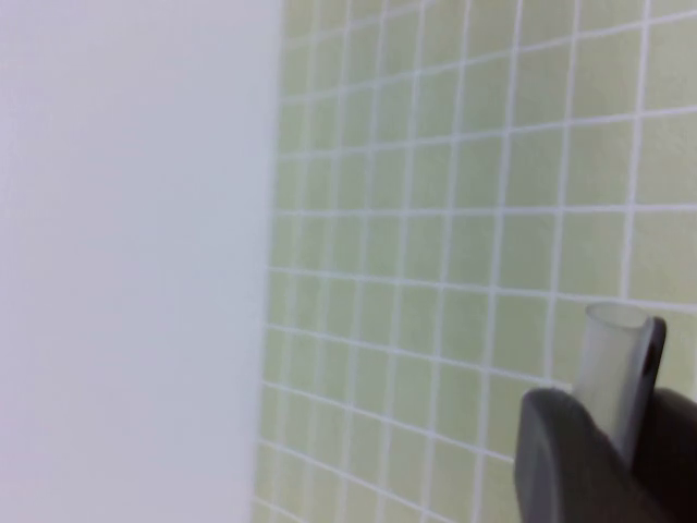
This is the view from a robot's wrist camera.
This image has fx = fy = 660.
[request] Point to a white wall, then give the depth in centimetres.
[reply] (132, 263), 51.4 cm
